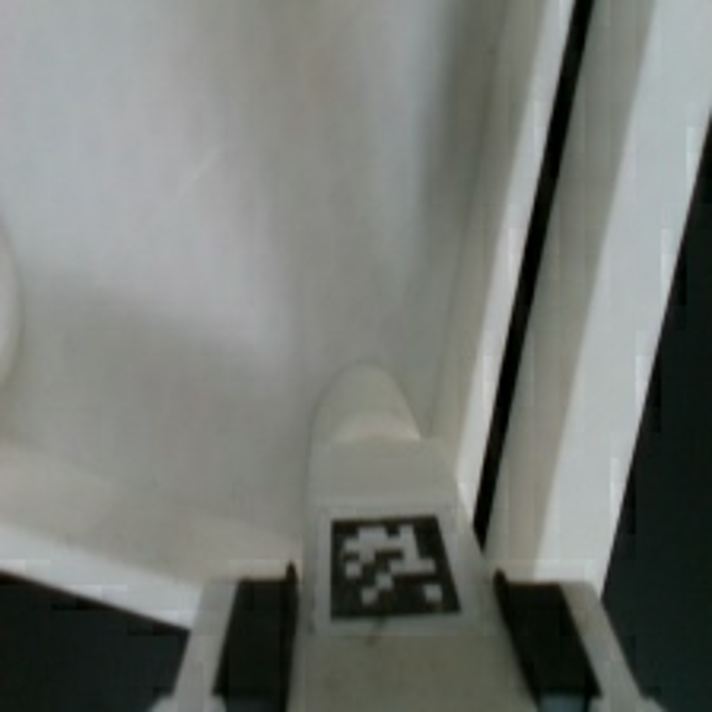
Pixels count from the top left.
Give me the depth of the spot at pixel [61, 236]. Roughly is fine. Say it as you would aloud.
fourteen centimetres
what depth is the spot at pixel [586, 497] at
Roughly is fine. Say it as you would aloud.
thirteen centimetres
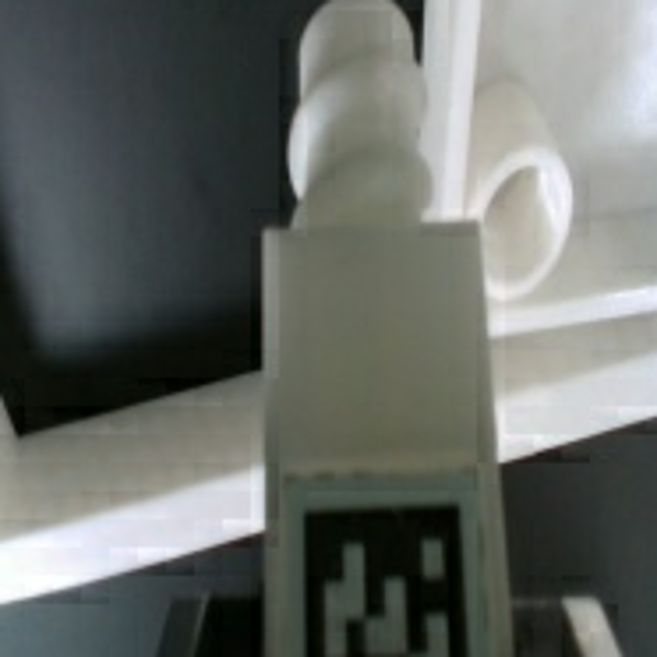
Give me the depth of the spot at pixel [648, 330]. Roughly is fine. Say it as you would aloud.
twenty-one centimetres
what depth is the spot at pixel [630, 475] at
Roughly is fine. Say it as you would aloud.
twenty-seven centimetres
